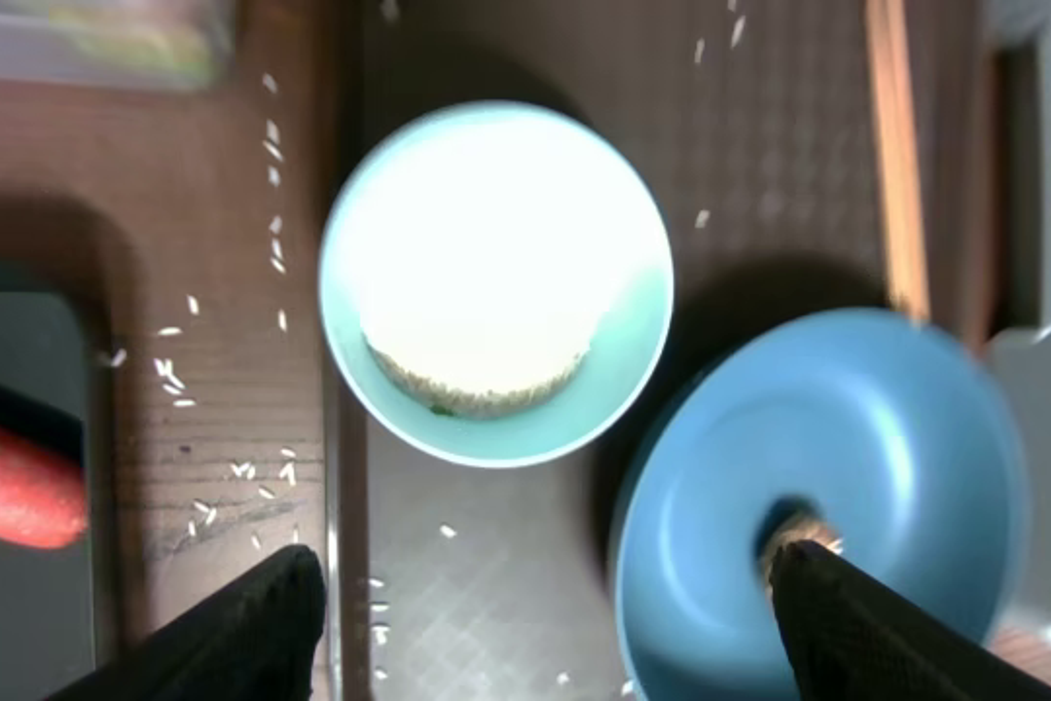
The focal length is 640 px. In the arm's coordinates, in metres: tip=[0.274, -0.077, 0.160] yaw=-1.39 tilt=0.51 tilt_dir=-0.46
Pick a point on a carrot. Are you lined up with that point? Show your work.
Carrot: at (4, 485)
Going straight down, the gripper lands at: (426, 422)
Offset right in the image ≈ -0.128 m
Offset up in the image ≈ -0.013 m
Image right, in the arm's axes = (cos(yaw), sin(yaw)) = (cos(-1.39), sin(-1.39)) = (0.180, -0.984)
Image up, in the arm's axes = (-sin(yaw), cos(yaw)) = (0.984, 0.180)
Move = offset right × image right + offset up × image up = -0.128 × (0.180, -0.984) + (-0.013) × (0.984, 0.180) = (-0.036, 0.124) m
Goal = tip + move = (0.274, -0.077) + (-0.036, 0.124) = (0.238, 0.047) m
Length of the move = √((-0.036)² + 0.124²) = 0.129 m
Lined up (within 0.02 m)? 0.129 ≥ 0.02, so no
